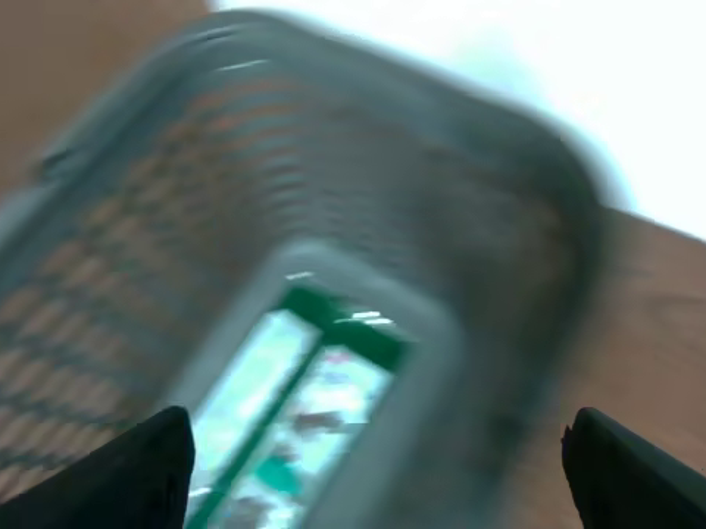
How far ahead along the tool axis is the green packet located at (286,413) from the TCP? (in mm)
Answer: That'd be 261 millimetres.
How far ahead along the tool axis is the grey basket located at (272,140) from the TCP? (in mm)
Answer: That'd be 323 millimetres.
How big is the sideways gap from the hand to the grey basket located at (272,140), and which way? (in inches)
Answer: Maybe 3.3 inches to the left.
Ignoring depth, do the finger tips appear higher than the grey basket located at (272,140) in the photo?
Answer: No.
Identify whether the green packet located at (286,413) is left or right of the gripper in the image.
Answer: It's left for the green packet located at (286,413).
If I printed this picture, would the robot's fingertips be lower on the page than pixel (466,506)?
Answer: No.
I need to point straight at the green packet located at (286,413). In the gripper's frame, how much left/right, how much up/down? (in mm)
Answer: You'd move 81 millimetres to the left and 242 millimetres down.
